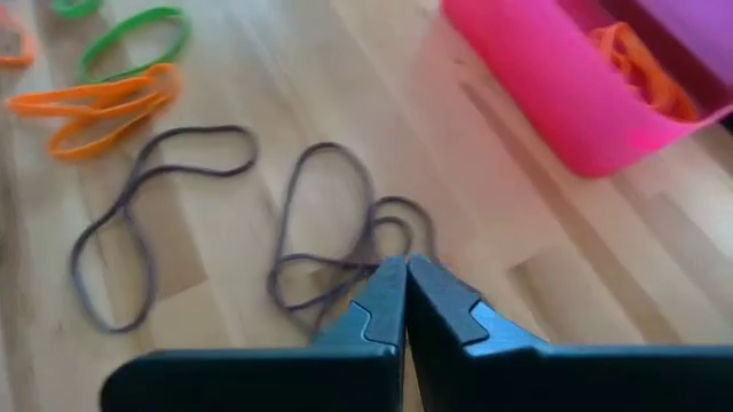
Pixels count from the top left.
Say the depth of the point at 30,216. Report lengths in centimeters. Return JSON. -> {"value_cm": 18.4}
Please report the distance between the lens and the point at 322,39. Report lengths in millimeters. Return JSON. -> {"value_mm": 242}
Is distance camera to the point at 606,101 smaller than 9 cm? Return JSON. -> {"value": false}
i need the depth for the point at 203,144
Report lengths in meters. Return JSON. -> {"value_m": 0.207}
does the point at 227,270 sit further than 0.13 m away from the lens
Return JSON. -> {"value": true}
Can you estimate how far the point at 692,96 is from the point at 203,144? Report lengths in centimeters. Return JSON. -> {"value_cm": 30.5}
